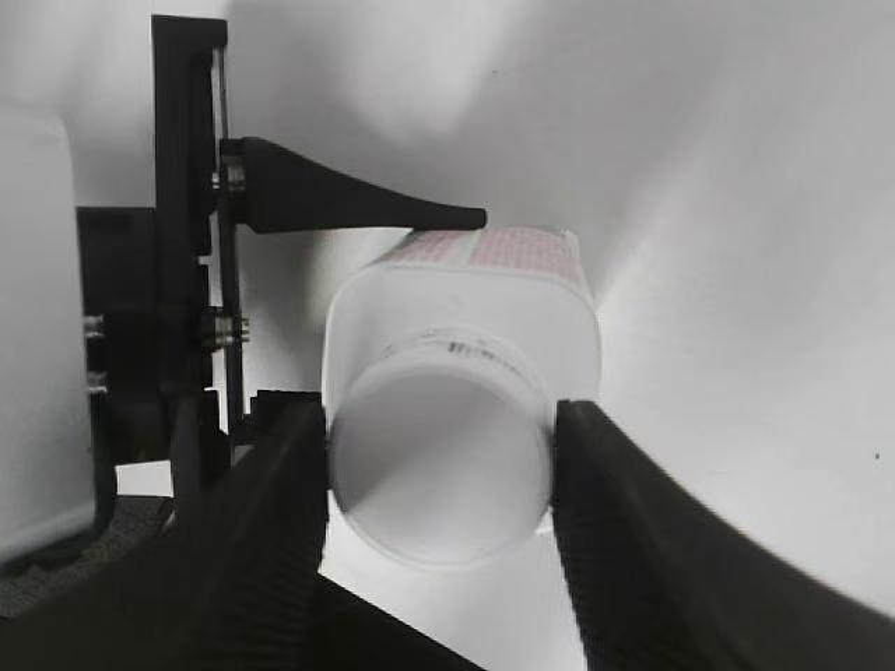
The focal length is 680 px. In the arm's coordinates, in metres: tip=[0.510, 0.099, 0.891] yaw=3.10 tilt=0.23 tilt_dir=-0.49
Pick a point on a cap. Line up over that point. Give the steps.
Cap: pixel (439, 470)
Spot straight below the gripper: (444, 454)
Offset right in the image ≈ 0.001 m
Offset up in the image ≈ 0.001 m
Image right, in the arm's axes = (cos(yaw), sin(yaw)) = (cos(3.10), sin(3.10)) = (-0.999, 0.042)
Image up, in the arm's axes = (-sin(yaw), cos(yaw)) = (-0.042, -0.999)
Move = offset right * image right + offset up * image up = 0.001 * (-0.999, 0.042) + 0.001 * (-0.042, -0.999) = (-0.001, -0.001) m
Target = tip + move = (0.510, 0.099) + (-0.001, -0.001) = (0.509, 0.098) m
Distance to move = sqrt((-0.001)^2 + (-0.001)^2) = 0.001 m
Lined up before moving (within 0.02 m)? 0.001 < 0.02, so yes
